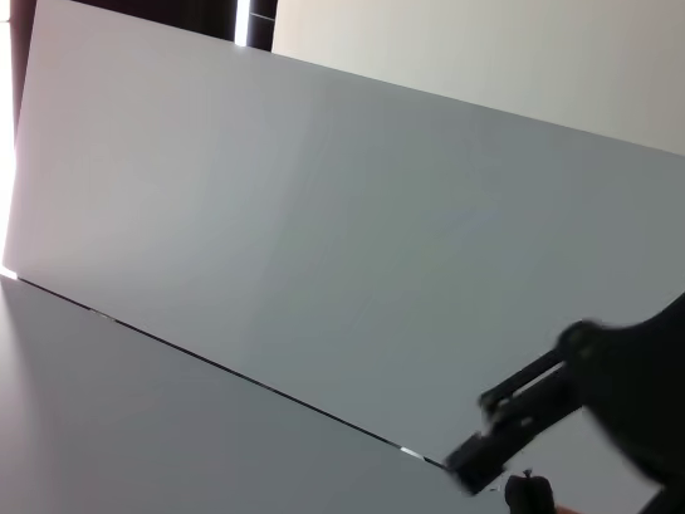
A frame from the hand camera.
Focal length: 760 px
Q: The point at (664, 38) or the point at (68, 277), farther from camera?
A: The point at (664, 38).
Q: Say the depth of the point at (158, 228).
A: Roughly 0.921 meters.
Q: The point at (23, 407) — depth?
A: Roughly 0.778 meters.
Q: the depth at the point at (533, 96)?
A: Roughly 1.924 meters.
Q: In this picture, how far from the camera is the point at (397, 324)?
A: Roughly 0.814 meters.
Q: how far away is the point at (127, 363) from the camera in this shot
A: Roughly 0.892 meters.
